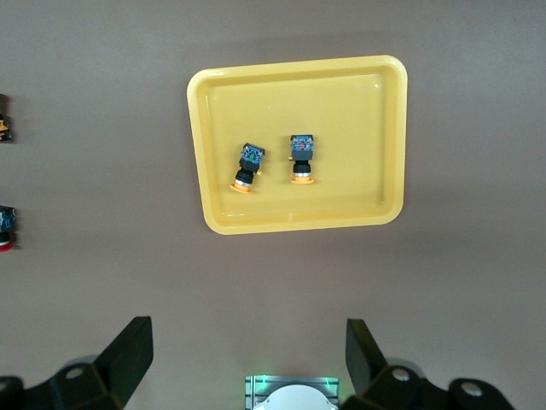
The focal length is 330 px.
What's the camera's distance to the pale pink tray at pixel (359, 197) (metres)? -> Not found.
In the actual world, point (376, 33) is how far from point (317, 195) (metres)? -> 0.267
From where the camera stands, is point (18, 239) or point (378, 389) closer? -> point (378, 389)
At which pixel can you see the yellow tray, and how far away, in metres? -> (375, 119), 0.536 meters
